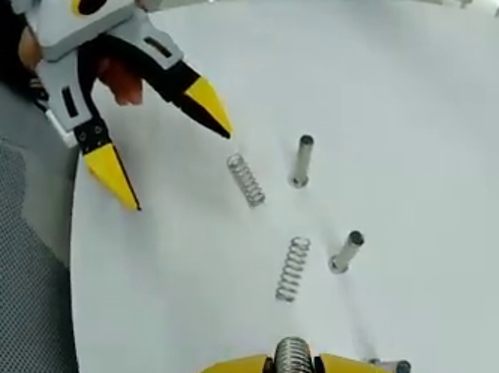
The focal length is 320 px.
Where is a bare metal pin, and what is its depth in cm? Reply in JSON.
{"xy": [340, 261], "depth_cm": 24.0}
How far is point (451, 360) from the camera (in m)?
0.226
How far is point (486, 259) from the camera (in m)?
0.270
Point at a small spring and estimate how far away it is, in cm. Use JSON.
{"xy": [297, 253], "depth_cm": 26.3}
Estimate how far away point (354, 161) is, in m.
0.311
